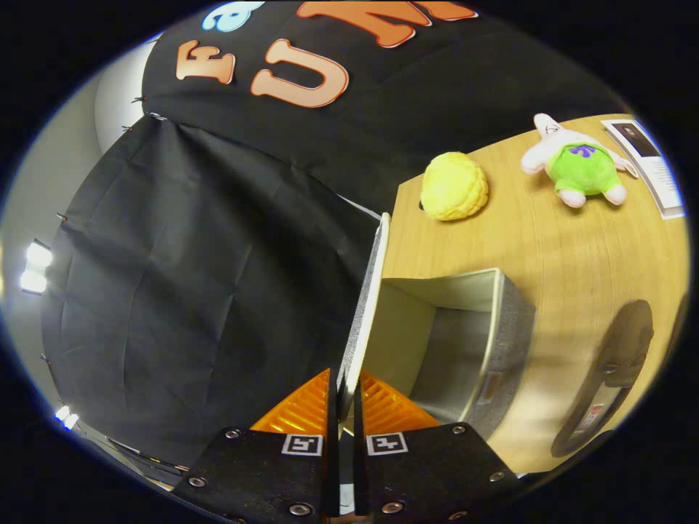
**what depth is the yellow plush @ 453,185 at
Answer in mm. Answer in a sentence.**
The yellow plush @ 453,185 appears at a camera distance of 429 millimetres.

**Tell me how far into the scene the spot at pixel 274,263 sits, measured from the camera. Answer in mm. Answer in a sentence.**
The spot at pixel 274,263 appears at a camera distance of 905 millimetres.

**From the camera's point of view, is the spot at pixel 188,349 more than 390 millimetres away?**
Yes

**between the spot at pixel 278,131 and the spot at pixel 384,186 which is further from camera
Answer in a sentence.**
Of the spot at pixel 278,131 and the spot at pixel 384,186, the more remote from the camera is the spot at pixel 384,186.

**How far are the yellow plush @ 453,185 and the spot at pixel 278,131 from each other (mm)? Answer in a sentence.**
The actual distance between the yellow plush @ 453,185 and the spot at pixel 278,131 is close to 705 millimetres.

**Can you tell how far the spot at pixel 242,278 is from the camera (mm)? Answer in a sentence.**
Measured from the camera, the spot at pixel 242,278 is 841 millimetres away.

